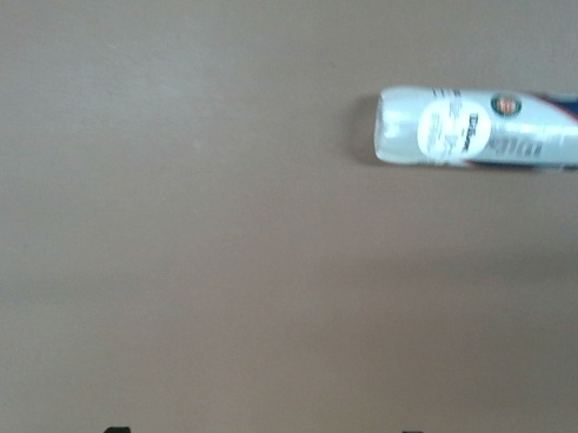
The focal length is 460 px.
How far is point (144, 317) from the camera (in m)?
0.609
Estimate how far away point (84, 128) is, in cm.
53.3
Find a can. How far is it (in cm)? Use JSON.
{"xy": [426, 126], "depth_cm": 44.0}
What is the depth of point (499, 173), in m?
0.522
